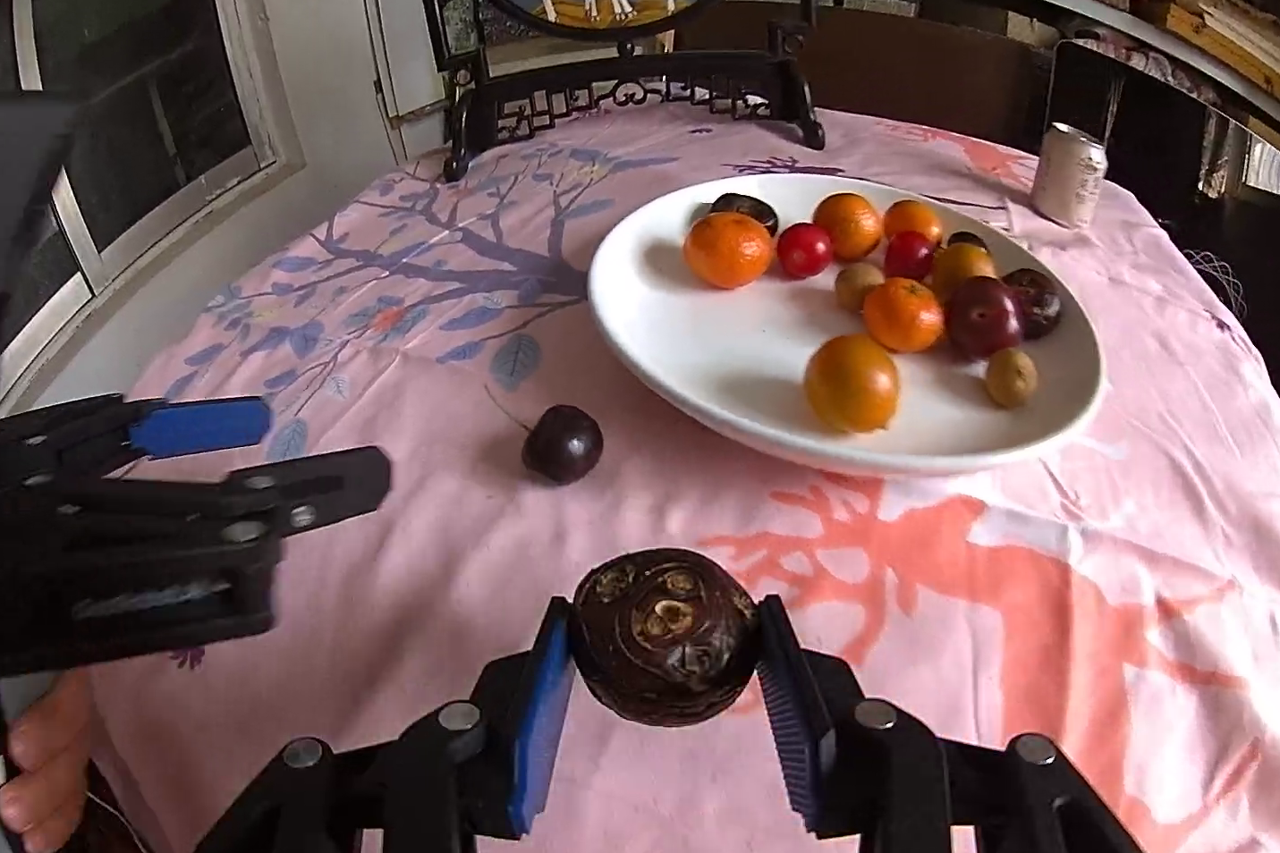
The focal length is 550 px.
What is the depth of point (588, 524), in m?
0.196
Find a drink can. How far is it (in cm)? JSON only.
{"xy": [1072, 173], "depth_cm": 32.6}
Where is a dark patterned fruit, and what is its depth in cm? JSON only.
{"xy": [665, 633], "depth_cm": 10.4}
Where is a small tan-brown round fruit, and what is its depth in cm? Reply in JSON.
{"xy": [1012, 379], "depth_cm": 19.8}
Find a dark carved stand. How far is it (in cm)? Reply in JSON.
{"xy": [739, 84], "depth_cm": 48.1}
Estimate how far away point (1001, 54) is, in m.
0.705
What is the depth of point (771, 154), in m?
0.437
